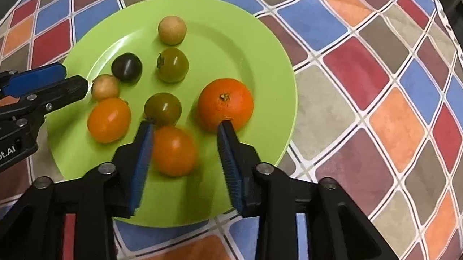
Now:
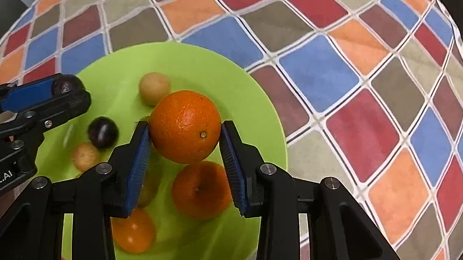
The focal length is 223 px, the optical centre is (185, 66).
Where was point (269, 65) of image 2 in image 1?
[269, 14]
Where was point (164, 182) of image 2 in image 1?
[185, 108]
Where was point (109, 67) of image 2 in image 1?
[127, 17]
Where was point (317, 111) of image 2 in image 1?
[314, 49]
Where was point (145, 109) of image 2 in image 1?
[163, 46]
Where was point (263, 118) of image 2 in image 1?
[269, 48]
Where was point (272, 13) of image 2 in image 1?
out of view
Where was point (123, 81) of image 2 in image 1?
[141, 27]
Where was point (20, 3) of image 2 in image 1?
out of view
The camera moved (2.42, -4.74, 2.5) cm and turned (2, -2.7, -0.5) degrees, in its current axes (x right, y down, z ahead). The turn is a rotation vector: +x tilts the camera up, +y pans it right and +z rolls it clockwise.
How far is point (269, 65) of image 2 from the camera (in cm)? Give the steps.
Match in image 1: (269, 14)
Lens distortion: too large to triangulate
Depth ≈ 20.4 cm
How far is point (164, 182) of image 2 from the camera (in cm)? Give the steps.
Match in image 1: (185, 108)
Lens distortion: too large to triangulate
Depth ≈ 15.2 cm
